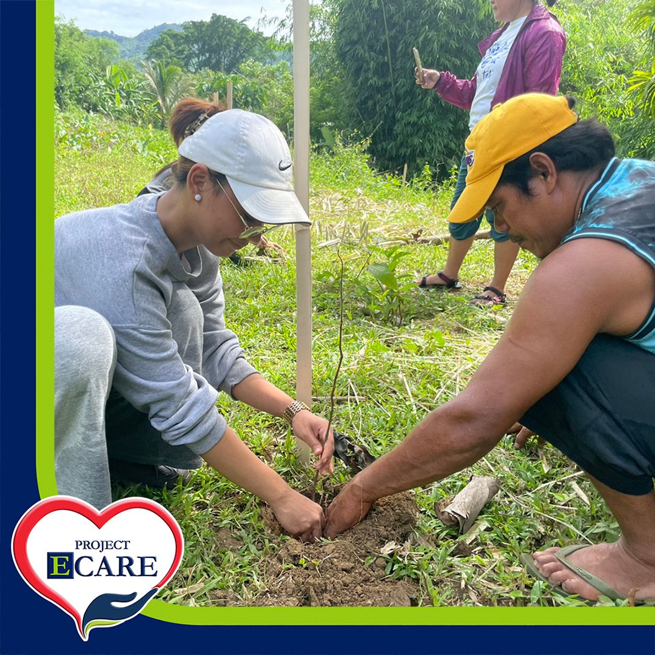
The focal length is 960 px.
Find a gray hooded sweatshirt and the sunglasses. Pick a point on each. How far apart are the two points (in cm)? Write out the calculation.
Gray hooded sweatshirt: at (141, 321), depth ≈ 161.1 cm
Sunglasses: at (244, 221), depth ≈ 163.4 cm
Gap in the image plane ≈ 24.3 cm
Depth gap = 163.4 − 161.1 = 2.3 cm
Distance = √(gap in the image plane² + depth gap²) = √(24.3² + 2.3²) = 24.4 cm
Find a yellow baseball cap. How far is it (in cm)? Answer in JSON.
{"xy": [507, 144], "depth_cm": 153.6}
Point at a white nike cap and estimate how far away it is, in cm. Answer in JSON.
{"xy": [250, 163], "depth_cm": 160.5}
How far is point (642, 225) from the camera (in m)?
1.478
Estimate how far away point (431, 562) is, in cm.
174.2
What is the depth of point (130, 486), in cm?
191.1
